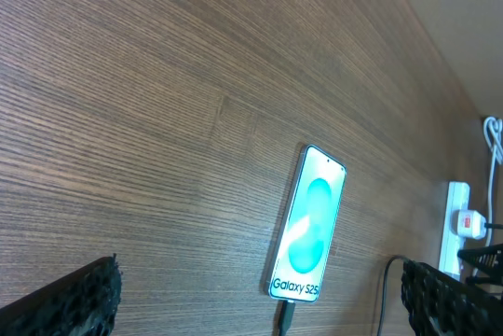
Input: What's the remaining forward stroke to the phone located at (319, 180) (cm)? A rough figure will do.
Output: 20 cm
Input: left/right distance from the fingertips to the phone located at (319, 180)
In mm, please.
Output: right by 52 mm
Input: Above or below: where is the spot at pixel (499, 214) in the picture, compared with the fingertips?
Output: above
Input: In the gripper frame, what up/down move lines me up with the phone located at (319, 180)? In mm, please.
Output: down by 73 mm
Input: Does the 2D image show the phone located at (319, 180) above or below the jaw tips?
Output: above
